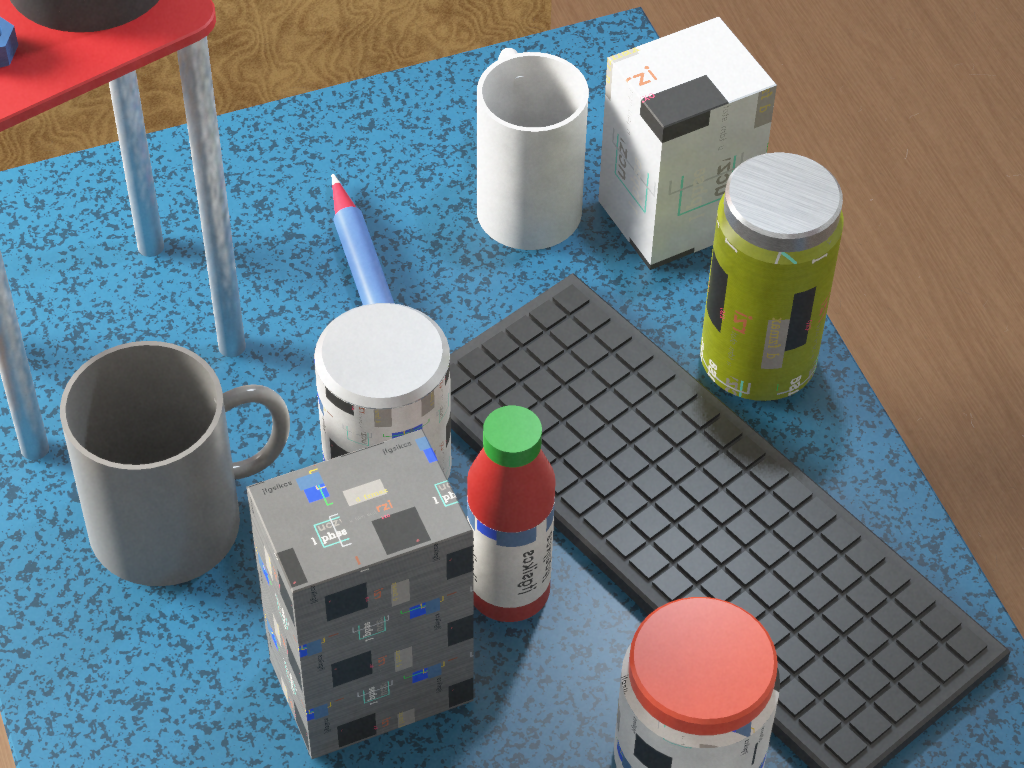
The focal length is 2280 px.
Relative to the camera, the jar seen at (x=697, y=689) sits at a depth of 1.12 m.
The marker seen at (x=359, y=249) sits 1.41 m from the camera.
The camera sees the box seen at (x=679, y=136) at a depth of 1.34 m.
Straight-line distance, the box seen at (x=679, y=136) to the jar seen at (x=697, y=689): 0.37 m.
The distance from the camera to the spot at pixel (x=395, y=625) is 1.14 m.
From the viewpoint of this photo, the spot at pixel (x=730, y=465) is 1.31 m away.
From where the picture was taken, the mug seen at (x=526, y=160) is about 1.37 m away.
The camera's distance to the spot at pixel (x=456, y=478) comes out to 1.33 m.
